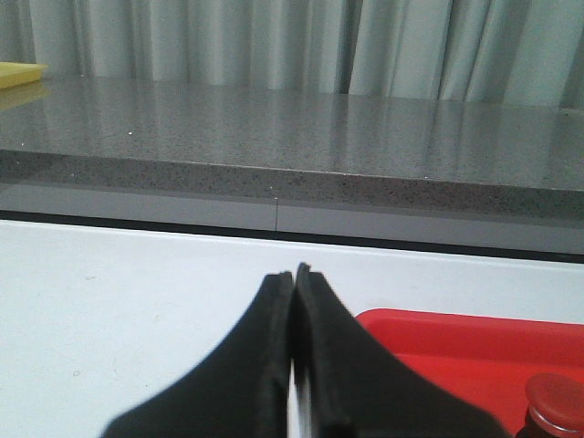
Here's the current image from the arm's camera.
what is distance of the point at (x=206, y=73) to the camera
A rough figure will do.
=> Roughly 1.13 m.
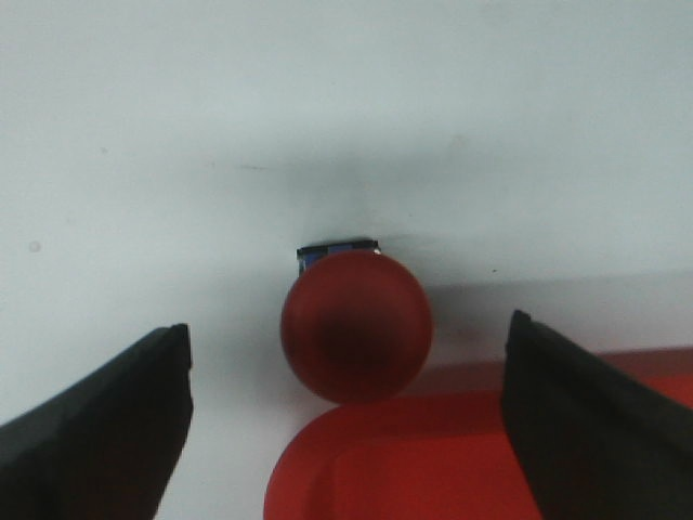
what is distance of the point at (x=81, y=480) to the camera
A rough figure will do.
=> Roughly 0.07 m.
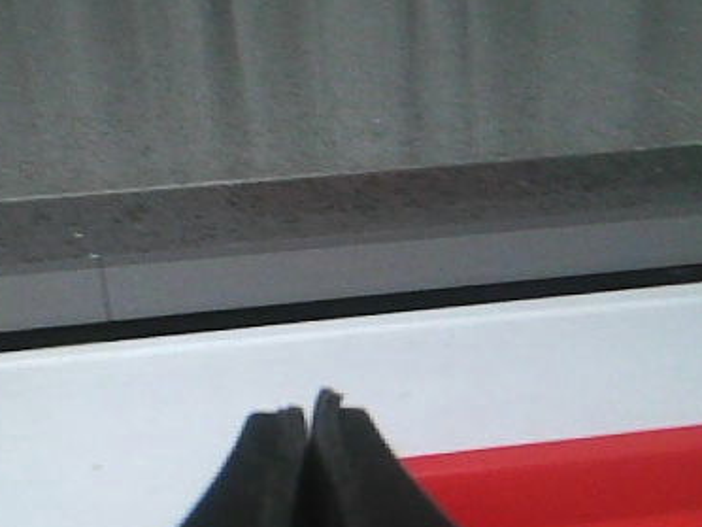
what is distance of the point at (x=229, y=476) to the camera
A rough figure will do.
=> Roughly 0.10 m.
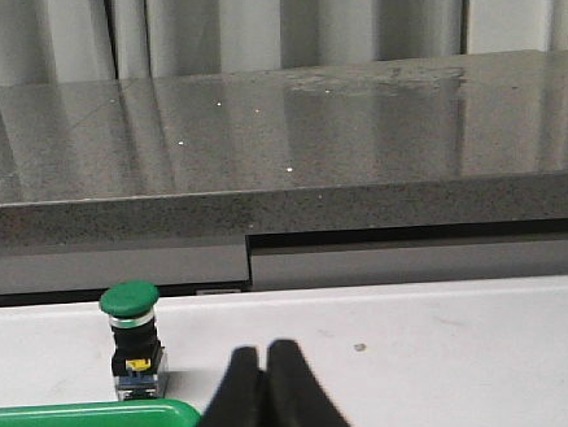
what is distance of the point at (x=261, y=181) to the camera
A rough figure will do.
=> Roughly 0.54 m.
